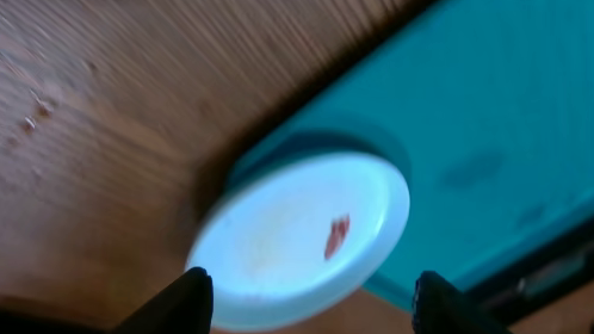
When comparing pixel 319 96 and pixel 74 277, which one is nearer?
pixel 319 96

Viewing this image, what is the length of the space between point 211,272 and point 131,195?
3.29 inches

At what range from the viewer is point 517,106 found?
303 millimetres

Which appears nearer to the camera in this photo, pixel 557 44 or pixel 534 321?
pixel 557 44

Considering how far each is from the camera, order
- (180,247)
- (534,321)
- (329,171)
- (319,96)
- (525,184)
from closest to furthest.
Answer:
(319,96) → (329,171) → (180,247) → (525,184) → (534,321)

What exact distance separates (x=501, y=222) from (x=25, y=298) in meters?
0.460

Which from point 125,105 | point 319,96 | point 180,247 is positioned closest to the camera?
point 125,105

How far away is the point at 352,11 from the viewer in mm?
208

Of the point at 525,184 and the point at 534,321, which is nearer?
the point at 525,184

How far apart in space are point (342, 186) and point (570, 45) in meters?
0.198

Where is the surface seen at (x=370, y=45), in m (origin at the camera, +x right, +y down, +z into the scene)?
(0.044, -0.072, 0.227)

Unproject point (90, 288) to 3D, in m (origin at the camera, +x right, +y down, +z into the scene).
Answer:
(-0.161, 0.094, 0.311)

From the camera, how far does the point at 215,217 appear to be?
249mm

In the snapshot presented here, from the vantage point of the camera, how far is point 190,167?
255 millimetres

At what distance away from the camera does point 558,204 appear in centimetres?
44.8

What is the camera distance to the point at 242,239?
11.65 inches

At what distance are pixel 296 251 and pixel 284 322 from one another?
0.256 ft

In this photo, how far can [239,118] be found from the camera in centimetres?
23.9

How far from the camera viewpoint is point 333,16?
207 mm

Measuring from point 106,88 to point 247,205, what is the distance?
0.111 metres

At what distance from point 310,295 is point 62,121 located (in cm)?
25.2

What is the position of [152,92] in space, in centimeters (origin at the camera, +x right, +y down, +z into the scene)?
(-7.8, -4.1, 21.1)

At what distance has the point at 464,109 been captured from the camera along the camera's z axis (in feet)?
0.941
